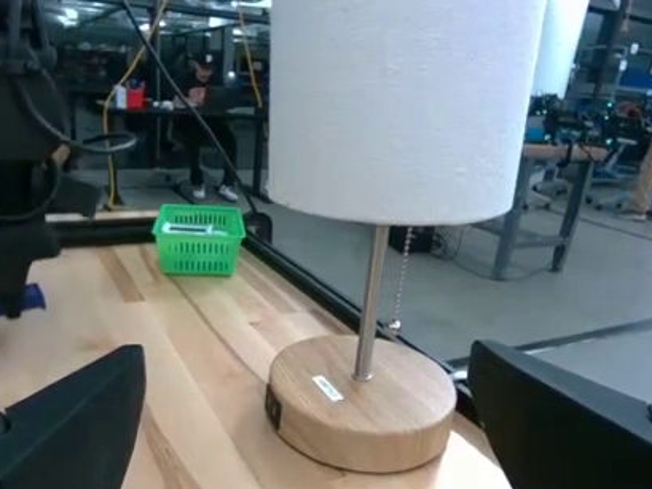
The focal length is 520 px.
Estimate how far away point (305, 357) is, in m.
0.414
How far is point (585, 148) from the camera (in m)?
3.038
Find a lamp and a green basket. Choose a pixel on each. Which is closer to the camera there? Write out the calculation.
Lamp: at (404, 78), depth ≈ 25.1 cm
Green basket: at (195, 254), depth ≈ 64.3 cm
Comparison: 25.1 < 64.3
Closer: lamp
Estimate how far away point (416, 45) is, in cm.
24.6
